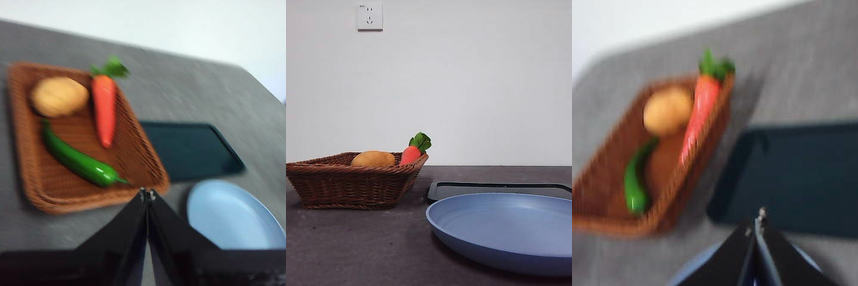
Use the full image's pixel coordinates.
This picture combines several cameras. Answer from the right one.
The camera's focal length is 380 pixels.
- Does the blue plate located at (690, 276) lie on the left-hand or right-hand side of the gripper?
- Left.
